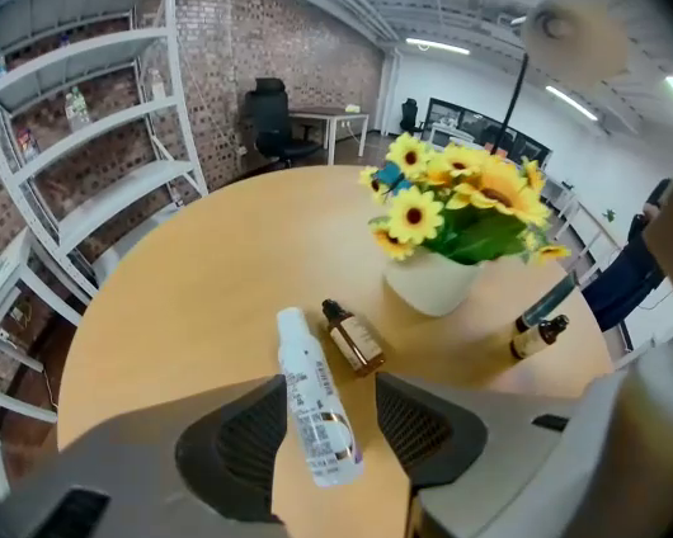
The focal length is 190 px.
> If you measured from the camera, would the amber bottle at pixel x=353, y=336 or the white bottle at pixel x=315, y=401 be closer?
The white bottle.
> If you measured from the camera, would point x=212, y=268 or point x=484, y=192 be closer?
Point x=484, y=192.
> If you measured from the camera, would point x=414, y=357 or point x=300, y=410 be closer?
Point x=300, y=410.
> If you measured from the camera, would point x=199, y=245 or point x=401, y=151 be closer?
Point x=401, y=151.
